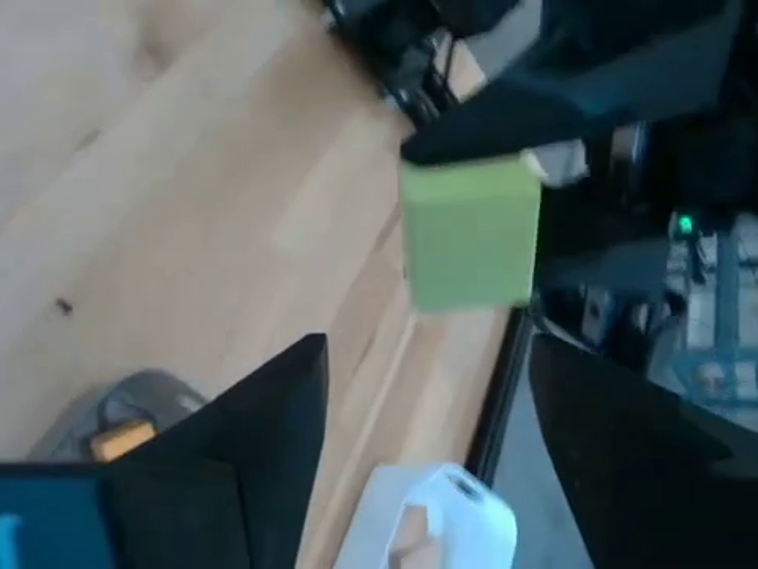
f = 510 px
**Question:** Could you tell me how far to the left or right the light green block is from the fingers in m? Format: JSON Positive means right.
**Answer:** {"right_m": 0.01}

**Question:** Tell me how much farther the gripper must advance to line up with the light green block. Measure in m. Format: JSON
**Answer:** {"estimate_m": 0.02}

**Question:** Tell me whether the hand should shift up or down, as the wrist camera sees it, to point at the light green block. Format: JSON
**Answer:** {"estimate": "up"}

